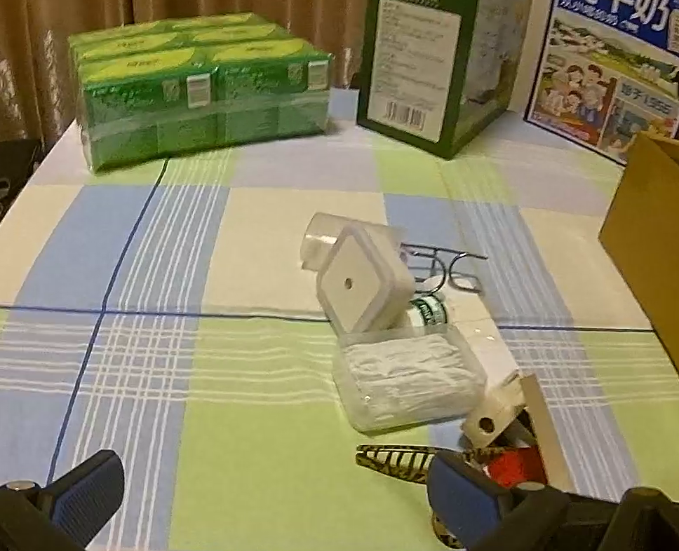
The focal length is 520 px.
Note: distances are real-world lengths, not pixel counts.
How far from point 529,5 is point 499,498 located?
0.738 m

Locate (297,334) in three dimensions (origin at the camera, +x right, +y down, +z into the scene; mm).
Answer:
(-29, 40, 354)

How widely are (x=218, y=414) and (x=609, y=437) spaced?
0.857ft

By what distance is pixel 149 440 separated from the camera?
27.4 cm

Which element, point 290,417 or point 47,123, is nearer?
point 290,417

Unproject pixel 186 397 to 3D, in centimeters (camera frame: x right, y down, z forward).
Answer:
(-9.2, 7.3, 30.1)

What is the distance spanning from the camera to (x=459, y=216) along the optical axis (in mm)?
495

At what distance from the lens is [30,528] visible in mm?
67

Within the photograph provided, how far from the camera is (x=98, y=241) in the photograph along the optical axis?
0.406m

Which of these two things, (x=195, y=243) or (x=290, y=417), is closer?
(x=290, y=417)

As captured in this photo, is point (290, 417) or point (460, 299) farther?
point (460, 299)

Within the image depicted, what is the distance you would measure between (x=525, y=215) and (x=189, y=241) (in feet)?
1.084

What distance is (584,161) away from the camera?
657 millimetres

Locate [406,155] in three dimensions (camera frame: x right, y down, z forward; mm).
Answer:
(77, -136, 580)

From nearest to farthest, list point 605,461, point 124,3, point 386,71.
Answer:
point 605,461 → point 386,71 → point 124,3

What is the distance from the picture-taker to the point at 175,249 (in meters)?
0.408

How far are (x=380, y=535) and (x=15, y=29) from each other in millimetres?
1664

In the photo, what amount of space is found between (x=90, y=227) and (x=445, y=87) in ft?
1.263

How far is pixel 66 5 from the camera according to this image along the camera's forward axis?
48.65 inches

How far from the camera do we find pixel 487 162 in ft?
1.953

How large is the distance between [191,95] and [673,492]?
0.528m

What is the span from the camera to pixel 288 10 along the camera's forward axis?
134.3 cm

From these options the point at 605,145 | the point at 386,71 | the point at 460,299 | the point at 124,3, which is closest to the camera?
the point at 460,299
